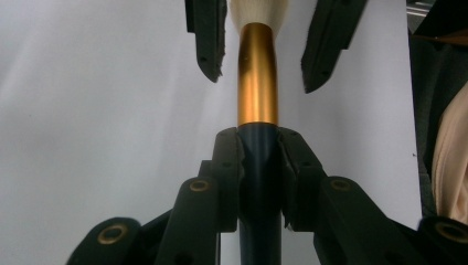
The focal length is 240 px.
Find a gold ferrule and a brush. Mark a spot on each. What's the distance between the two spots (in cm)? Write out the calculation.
Gold ferrule: pixel (257, 96), depth ≈ 8.5 cm
Brush: pixel (257, 14), depth ≈ 9.3 cm
Gap across the image ≈ 3.3 cm
Depth gap = 9.3 − 8.5 = 0.8 cm
Total distance = √(gap across the image² + depth gap²) = √(3.3² + 0.8²) = 3.4 cm
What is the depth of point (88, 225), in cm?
14.1
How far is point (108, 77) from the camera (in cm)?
17.4
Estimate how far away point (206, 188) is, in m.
0.066
